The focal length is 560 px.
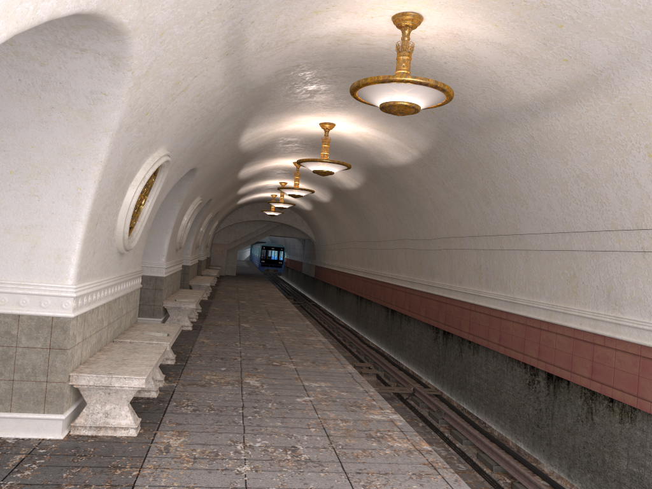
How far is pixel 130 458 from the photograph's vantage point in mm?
4233

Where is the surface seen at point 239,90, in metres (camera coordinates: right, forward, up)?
(-1.01, 6.63, 1.80)

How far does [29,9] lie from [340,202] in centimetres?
1651

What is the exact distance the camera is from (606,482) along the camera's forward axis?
6.50 m

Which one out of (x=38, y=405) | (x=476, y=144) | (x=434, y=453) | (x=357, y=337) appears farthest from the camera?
(x=357, y=337)

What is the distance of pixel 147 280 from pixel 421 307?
6.13m

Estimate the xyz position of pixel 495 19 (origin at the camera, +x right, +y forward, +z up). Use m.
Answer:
(1.56, 5.21, 2.08)

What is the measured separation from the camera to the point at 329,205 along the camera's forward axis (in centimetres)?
2067

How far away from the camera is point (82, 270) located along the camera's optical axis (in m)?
4.74

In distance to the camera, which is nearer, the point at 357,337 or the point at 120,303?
the point at 120,303

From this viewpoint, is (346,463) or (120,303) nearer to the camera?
(346,463)

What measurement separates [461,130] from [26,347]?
6120 mm

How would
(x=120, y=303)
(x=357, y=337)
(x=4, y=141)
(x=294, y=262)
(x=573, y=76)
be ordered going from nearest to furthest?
(x=4, y=141) < (x=573, y=76) < (x=120, y=303) < (x=357, y=337) < (x=294, y=262)

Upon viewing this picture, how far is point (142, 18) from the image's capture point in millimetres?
3333

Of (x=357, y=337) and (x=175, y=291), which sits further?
(x=357, y=337)

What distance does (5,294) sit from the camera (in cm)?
447

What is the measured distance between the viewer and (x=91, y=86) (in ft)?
12.9

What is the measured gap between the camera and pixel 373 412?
6.03 meters

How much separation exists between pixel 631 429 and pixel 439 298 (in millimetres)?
5887

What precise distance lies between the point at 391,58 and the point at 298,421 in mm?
4207

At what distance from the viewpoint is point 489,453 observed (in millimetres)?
7813

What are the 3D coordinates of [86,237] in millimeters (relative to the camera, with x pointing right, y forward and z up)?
(-1980, 4676, 55)

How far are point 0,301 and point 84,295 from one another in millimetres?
639
